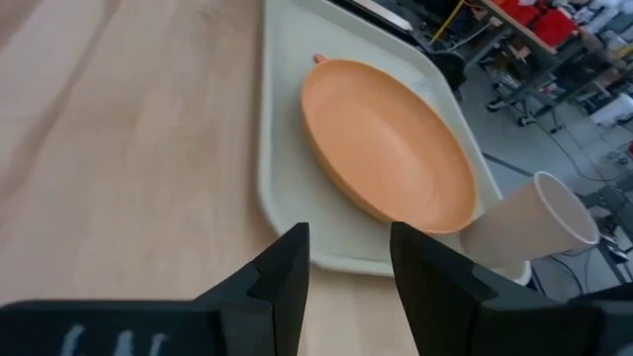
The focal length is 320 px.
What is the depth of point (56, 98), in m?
0.218
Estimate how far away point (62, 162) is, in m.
0.198
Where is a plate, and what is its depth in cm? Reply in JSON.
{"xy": [385, 157], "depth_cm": 37.0}
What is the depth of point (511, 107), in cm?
331.6
